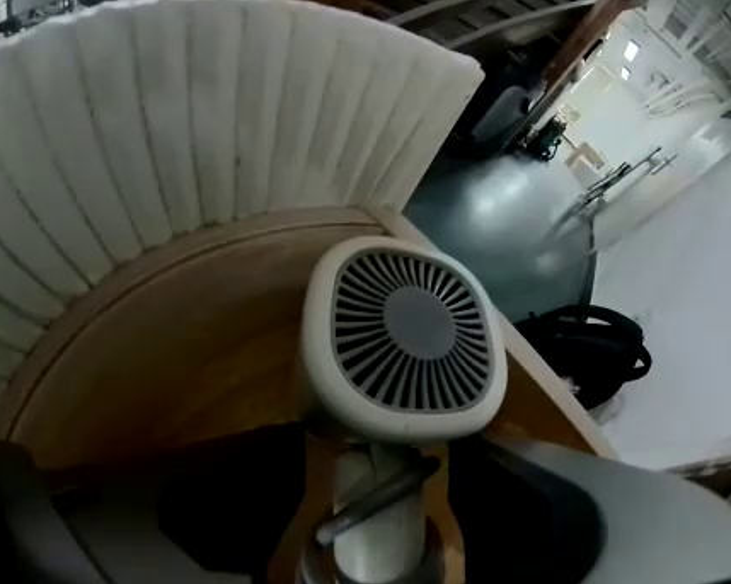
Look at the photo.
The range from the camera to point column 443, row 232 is 1.251 meters.
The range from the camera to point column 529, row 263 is 1.349 meters.
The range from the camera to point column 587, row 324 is 0.665 meters.
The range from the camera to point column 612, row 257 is 1.284 meters.
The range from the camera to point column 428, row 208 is 1.307 meters.
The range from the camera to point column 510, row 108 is 1.308 meters.
